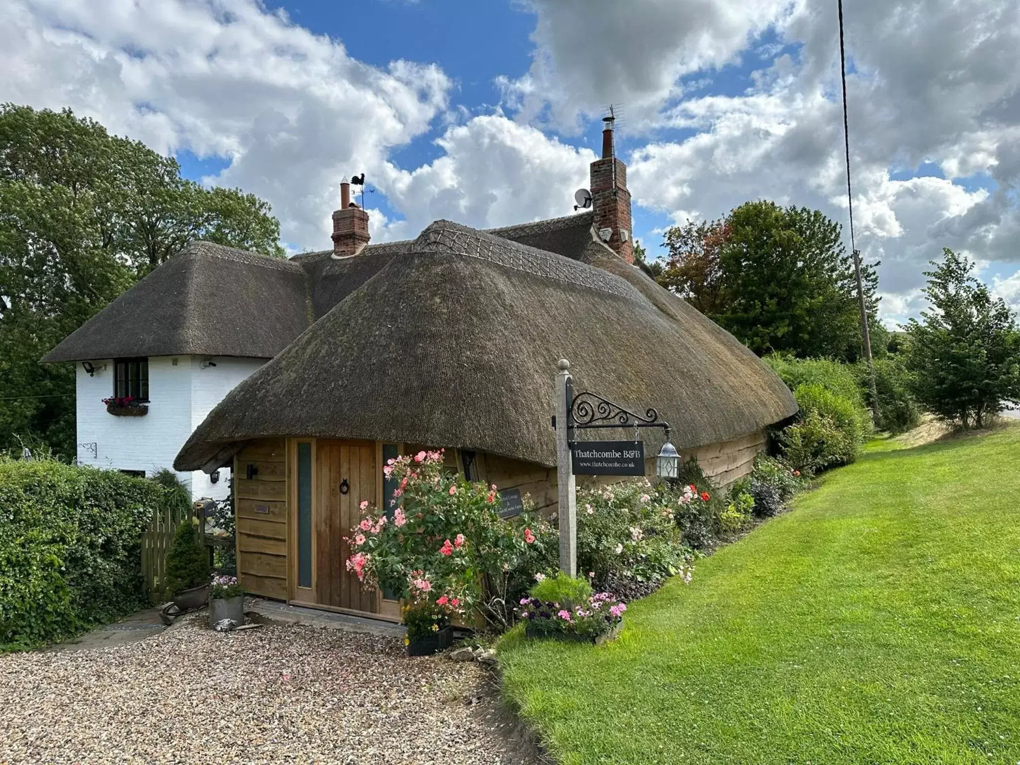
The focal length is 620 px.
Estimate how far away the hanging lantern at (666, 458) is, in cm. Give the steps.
Endpoints: (670, 441), (665, 480)
Physical span: about 33.1 cm
Span in the image = sqrt((670 - 665)^2 + (480 - 441)^2) = 39 px
Depth = focal length * physical span / span in the image = 620 * 33.1 / 39 = 526.2 cm
